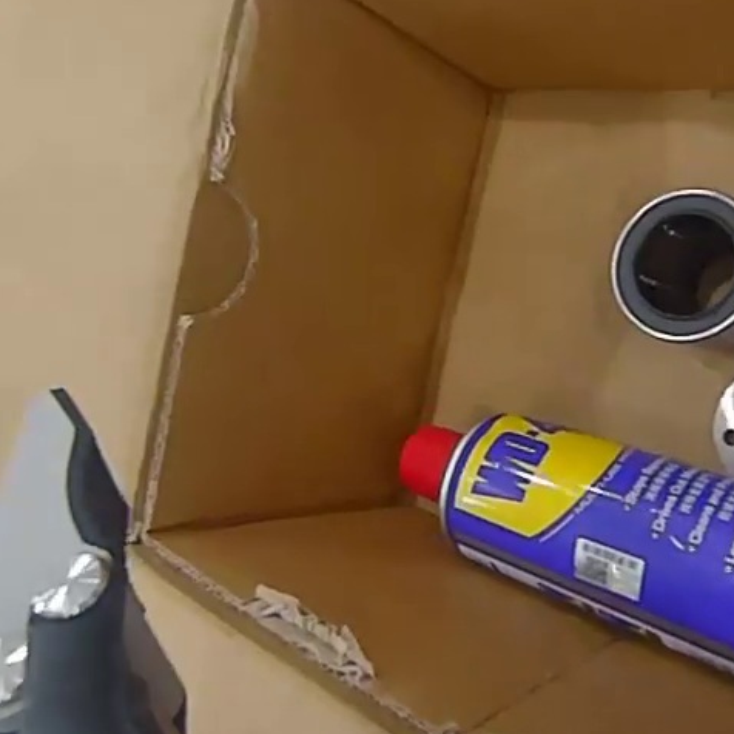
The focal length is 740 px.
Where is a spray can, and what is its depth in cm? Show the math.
Position in the image: (666, 546)
Opposite edges: (569, 600), (631, 449)
Apparent span = √((631 - 569)² + (600 - 449)²) = 163 px
Actual span ≈ 5.9 cm
Distance from the camera = focal length × actual span / apparent span = 740 × 5.9 / 163 = 26.8 cm
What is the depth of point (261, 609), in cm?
23.8
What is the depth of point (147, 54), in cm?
26.3
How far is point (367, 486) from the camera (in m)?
0.369
